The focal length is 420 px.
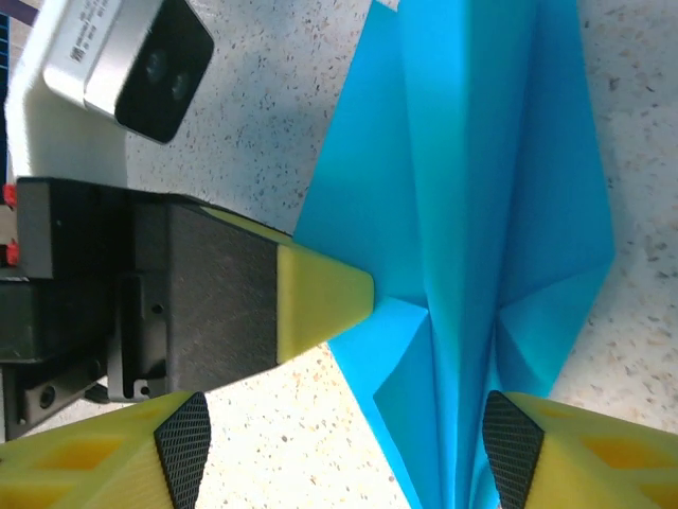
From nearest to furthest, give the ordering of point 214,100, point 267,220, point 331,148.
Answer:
1. point 331,148
2. point 267,220
3. point 214,100

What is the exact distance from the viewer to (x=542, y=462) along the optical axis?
2.64 inches

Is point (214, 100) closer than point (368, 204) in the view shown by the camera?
No

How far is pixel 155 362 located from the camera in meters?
0.132

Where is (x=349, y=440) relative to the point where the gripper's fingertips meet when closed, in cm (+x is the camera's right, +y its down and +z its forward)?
(0.2, 4.5, 8.7)

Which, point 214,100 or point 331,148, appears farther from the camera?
point 214,100

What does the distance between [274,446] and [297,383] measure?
0.039m

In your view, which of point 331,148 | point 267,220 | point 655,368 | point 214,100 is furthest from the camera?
point 214,100

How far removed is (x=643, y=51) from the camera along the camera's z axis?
0.114 m

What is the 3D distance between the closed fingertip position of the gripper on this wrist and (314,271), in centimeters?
4.4

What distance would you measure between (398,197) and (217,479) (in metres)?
0.204

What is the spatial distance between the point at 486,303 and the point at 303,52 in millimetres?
149

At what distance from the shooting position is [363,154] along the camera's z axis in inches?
5.54

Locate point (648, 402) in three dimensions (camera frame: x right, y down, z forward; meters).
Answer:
(0.085, 0.040, 0.113)

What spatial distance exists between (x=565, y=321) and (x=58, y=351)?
13.8cm

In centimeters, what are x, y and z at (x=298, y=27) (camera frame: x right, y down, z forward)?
(-2.1, -11.3, 20.1)

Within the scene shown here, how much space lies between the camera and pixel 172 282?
11.8 cm

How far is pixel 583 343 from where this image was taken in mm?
123

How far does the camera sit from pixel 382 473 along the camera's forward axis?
0.554ft

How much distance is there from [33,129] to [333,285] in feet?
0.314

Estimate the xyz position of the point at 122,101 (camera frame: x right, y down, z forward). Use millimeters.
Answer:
(-63, -45, 118)

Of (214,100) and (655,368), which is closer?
(655,368)

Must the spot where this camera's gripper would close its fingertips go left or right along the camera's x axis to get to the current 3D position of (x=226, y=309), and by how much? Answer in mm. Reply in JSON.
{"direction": "left", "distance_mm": 34}

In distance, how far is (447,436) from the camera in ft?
0.413

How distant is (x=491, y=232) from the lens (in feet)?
0.396

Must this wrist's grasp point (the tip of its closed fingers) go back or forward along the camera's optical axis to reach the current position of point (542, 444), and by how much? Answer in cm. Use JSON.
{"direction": "back", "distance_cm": 2.6}

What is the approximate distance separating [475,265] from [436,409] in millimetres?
48
